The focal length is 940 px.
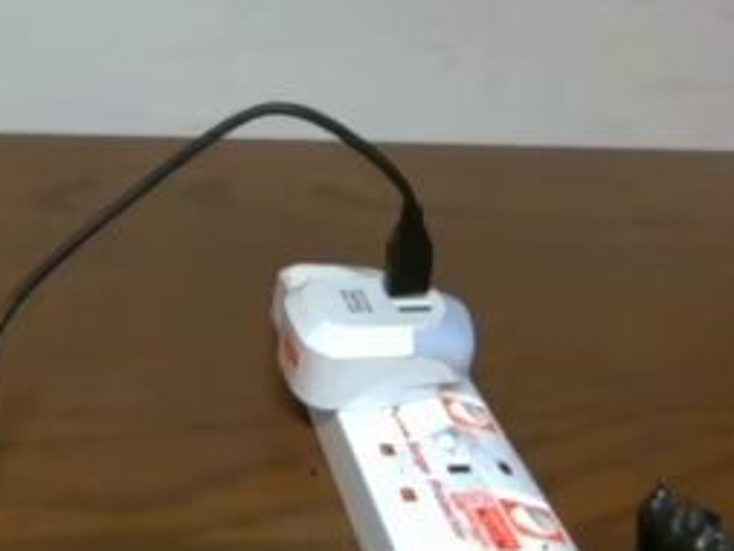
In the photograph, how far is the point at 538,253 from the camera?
1.795 feet

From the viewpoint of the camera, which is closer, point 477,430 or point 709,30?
point 477,430

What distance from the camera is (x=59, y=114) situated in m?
0.58

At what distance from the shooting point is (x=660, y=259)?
1.865ft

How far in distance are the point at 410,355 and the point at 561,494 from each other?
0.08 m

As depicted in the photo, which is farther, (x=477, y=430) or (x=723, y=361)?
(x=723, y=361)

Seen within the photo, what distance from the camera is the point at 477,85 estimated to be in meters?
0.66

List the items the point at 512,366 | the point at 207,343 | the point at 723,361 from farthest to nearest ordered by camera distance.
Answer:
the point at 723,361, the point at 512,366, the point at 207,343

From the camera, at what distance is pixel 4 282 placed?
0.43m

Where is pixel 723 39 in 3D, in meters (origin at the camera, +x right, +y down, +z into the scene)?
(0.227, -0.156, 0.692)

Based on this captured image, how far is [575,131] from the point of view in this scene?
0.70 metres

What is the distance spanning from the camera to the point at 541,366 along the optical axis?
0.45 m

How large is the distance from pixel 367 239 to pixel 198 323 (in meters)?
0.13

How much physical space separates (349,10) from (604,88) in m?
0.19

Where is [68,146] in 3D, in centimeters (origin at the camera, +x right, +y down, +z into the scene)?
(-18.7, -8.2, 57.1)

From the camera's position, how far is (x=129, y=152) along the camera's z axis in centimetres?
57.6

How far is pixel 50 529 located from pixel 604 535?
19.6 cm

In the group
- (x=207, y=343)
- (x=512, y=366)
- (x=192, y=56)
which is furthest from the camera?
(x=192, y=56)

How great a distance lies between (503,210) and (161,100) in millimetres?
222

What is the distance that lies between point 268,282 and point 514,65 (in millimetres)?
275

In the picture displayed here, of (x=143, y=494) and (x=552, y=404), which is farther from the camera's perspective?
(x=552, y=404)

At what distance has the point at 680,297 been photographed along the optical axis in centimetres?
53.1

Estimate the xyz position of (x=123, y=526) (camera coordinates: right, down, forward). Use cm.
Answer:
(-8.3, 8.6, 31.3)
